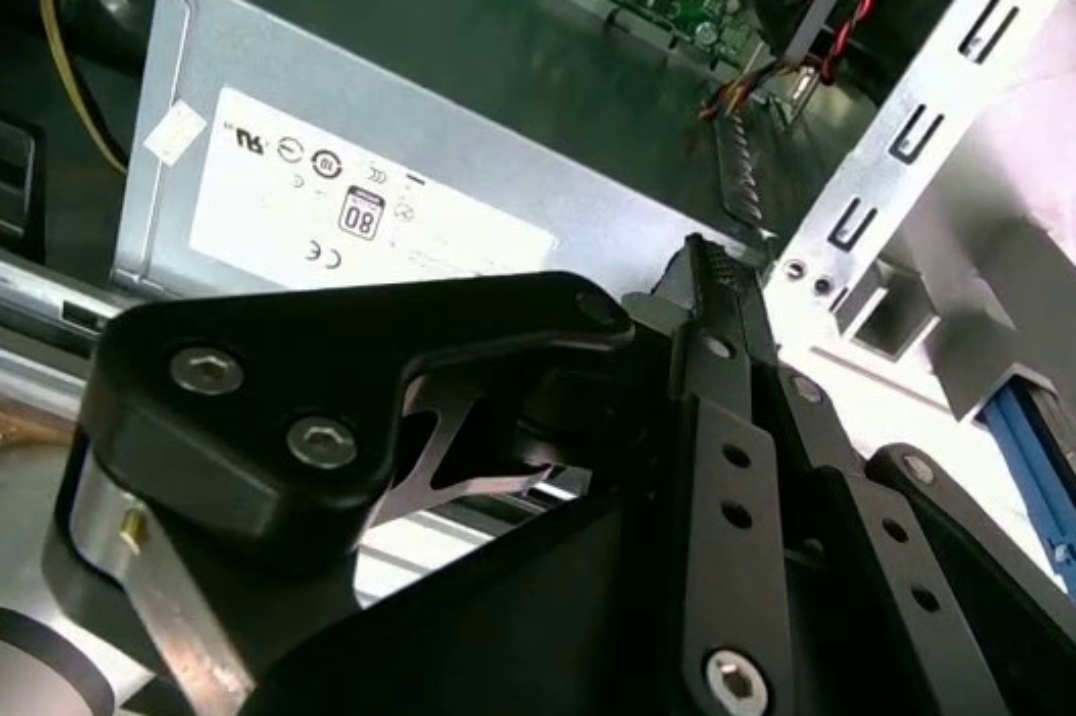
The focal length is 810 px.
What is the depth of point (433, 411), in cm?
9.7
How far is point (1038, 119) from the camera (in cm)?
31.8
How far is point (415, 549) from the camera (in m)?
0.381
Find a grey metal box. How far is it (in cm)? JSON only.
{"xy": [374, 109], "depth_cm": 17.2}
